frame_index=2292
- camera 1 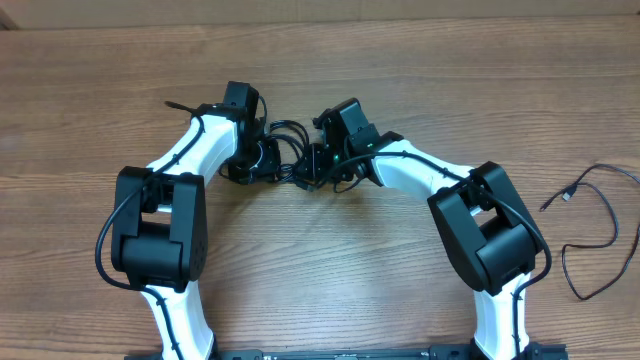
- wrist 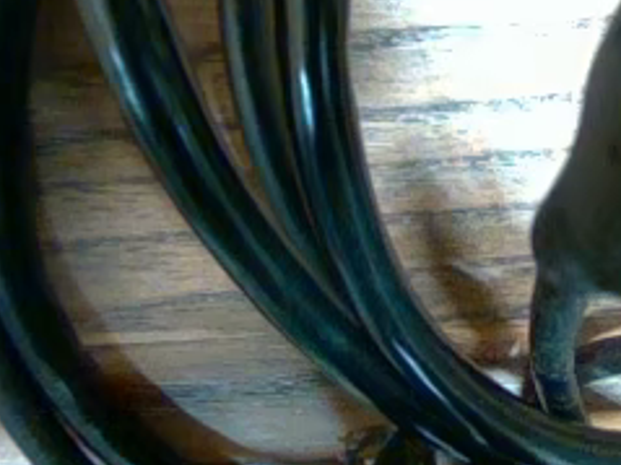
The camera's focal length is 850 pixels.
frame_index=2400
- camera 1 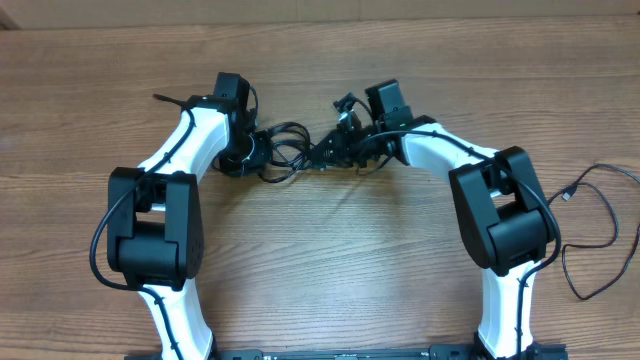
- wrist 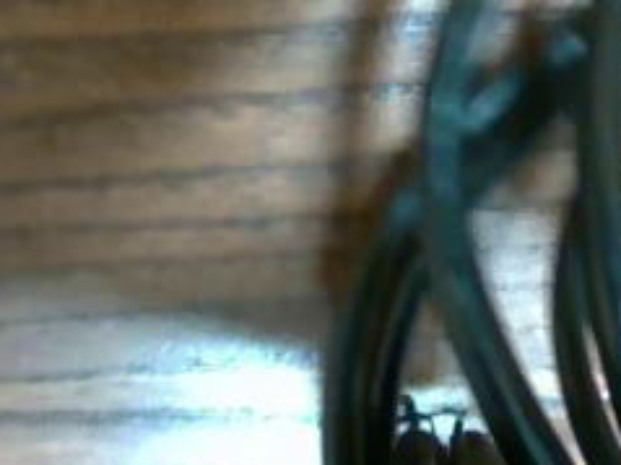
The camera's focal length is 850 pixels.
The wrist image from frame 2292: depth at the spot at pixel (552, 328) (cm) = 9
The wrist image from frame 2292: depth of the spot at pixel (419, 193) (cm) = 8
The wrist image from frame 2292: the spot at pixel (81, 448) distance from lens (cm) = 9
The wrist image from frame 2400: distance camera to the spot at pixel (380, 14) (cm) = 8
